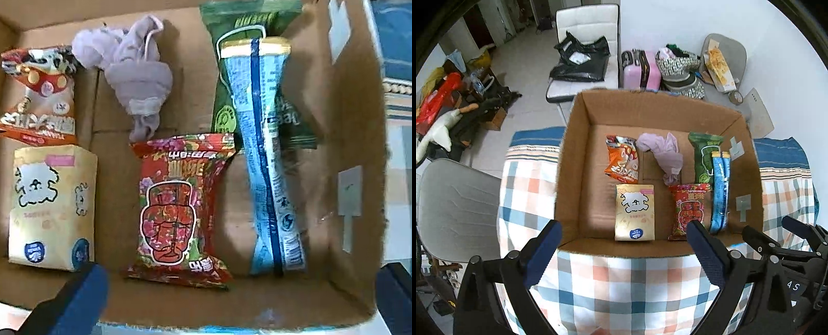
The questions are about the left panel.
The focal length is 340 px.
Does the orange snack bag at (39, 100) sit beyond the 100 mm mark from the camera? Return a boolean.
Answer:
True
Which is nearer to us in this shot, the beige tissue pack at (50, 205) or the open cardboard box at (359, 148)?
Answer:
open cardboard box
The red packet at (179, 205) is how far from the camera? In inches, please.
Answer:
9.2
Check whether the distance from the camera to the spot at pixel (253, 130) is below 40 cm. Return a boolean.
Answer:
True
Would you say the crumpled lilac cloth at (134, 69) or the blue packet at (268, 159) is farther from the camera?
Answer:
crumpled lilac cloth
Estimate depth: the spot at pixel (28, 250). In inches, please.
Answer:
9.0
